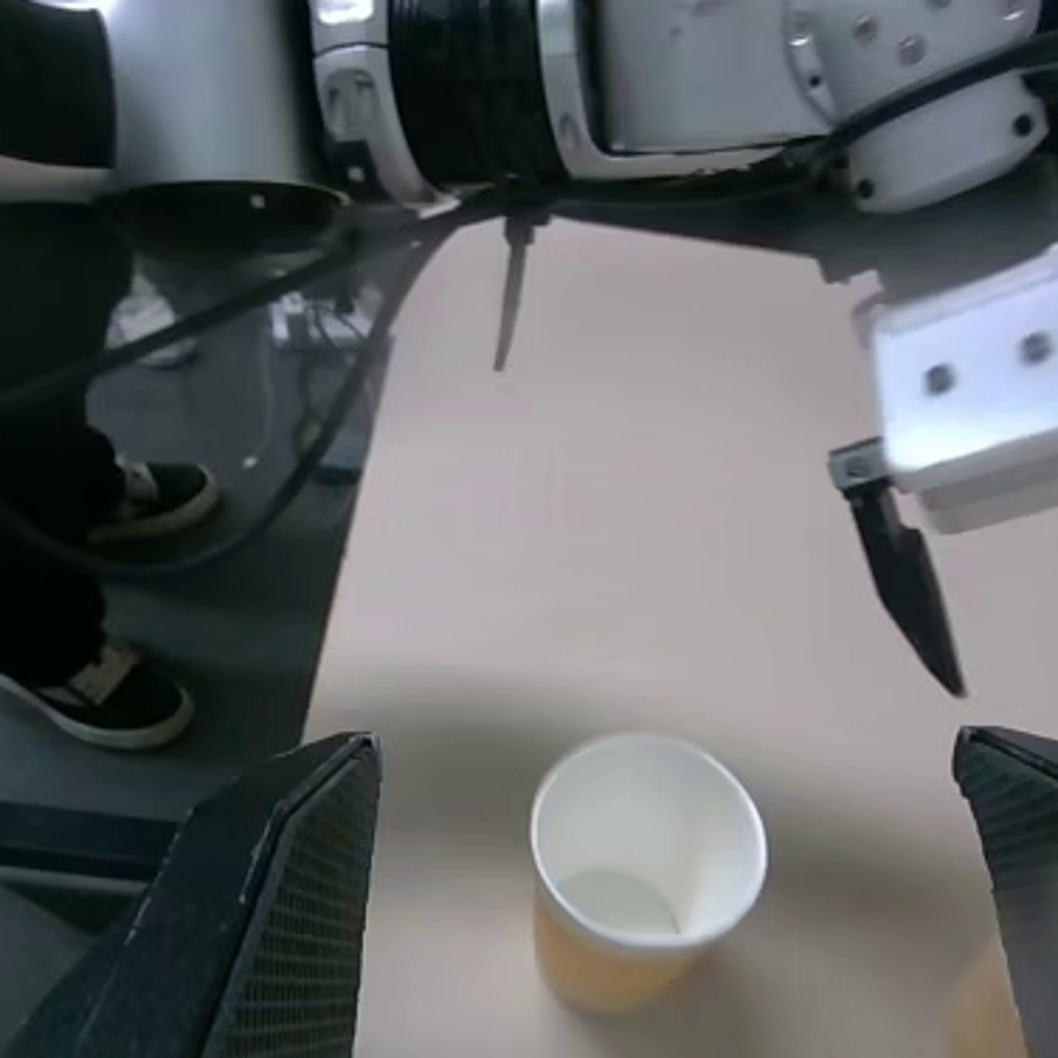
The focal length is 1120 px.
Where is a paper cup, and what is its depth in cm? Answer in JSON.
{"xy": [645, 831], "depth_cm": 39.3}
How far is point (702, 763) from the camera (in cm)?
35.6
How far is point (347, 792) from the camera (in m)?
0.092
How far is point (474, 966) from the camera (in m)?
0.392
